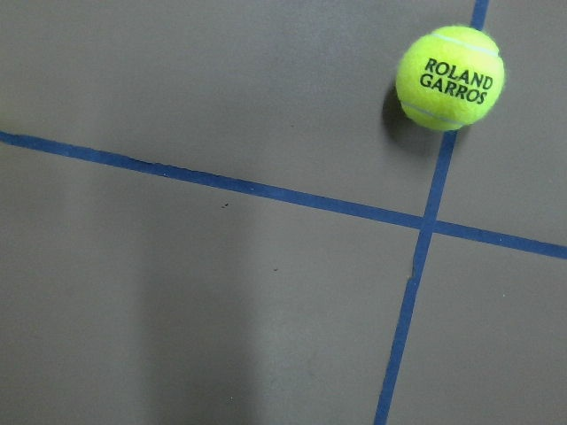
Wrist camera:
What distance is point 35,250 from the camera at (mm)?
Somewhere near 327 mm.
Find the distance between point 34,373 and the camera. (in mm)
I'd say 335 mm.
How much distance separates the camera from point 63,69 (mm)?
Close to 316 mm.
Looking at this photo, what's the depth of point 512,28 (mm)?
I'd say 309 mm.
Between point 512,28 and point 348,282, what's the distance (mm)?
About 231 mm.
What depth would a depth sensor at the camera report for point 348,282 (mm)?
About 326 mm.
How far away does point 190,126 sit from the point where this was shot (mm)?
318 mm or so.
Quick one: depth of point 96,129 (mm)?
319 mm or so.
